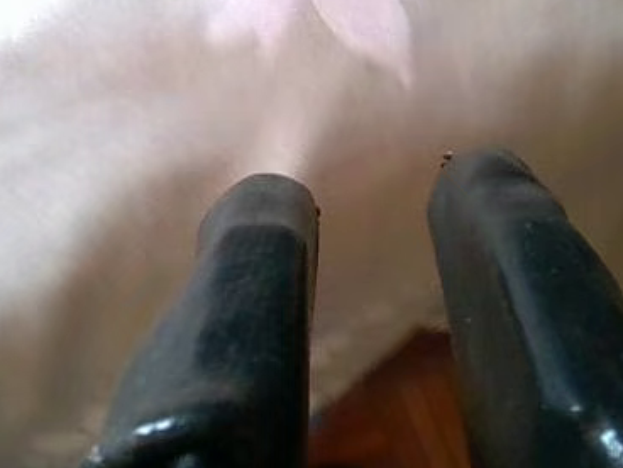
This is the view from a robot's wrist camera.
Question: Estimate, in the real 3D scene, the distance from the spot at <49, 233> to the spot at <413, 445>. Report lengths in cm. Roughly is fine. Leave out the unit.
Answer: 78

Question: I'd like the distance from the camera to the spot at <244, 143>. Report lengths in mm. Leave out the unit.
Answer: 154

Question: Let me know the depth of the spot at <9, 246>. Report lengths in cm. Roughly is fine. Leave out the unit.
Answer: 15

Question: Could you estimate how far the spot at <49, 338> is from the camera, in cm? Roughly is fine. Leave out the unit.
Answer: 16

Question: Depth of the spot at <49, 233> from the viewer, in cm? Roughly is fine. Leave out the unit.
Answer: 15

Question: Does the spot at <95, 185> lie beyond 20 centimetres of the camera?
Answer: No

